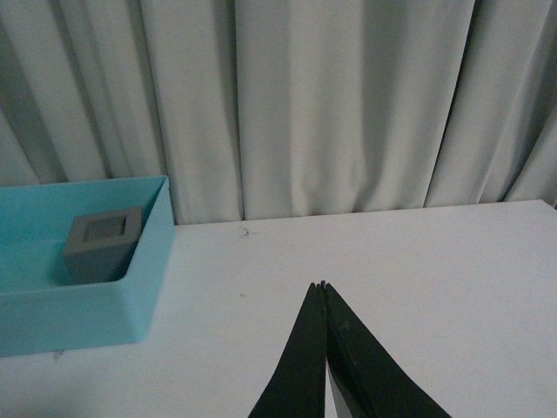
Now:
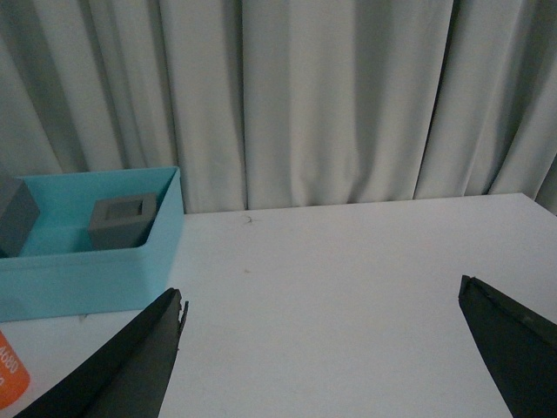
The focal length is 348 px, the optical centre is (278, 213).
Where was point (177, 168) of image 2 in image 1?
[165, 177]
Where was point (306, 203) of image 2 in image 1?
[308, 212]
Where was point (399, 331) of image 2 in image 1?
[416, 370]
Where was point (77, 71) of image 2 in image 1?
[47, 71]
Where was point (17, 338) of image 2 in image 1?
out of view
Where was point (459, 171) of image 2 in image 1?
[474, 178]
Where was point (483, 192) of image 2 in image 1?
[499, 198]
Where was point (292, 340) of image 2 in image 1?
hidden
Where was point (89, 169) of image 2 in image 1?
[67, 178]
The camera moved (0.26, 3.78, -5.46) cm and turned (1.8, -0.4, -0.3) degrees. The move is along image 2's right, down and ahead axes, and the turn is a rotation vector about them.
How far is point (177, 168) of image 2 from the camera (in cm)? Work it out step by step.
In image 1: (165, 177)
Lens distortion: small
With the camera's turn undone = (165, 177) rotated by (-1.8, 0.4, 0.3) degrees = (168, 188)
Parallax in y = 188 − 168 = 20 px
Pixels from centre = 188 − 213 = -25 px
Depth = (focal length × move down − pixels from centre × move ahead) ÷ parallax = (348 × 3.78 − (-25) × (-5.46)) ÷ 20 = (1315.44 − 136.5) ÷ 20 = 1178.94 ÷ 20 = 58.9 cm
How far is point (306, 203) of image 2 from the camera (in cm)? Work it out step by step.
In image 1: (308, 212)
Lens distortion: small
With the camera's turn undone = (308, 212) rotated by (-1.8, 0.4, 0.3) degrees = (310, 223)
Parallax in y = 223 − 203 = 20 px
Pixels from centre = 223 − 213 = 10 px
Depth = (focal length × move down − pixels from centre × move ahead) ÷ parallax = (348 × 3.78 − 10 × (-5.46)) ÷ 20 = (1315.44 − (-54.6)) ÷ 20 = 1370.04 ÷ 20 = 68.5 cm
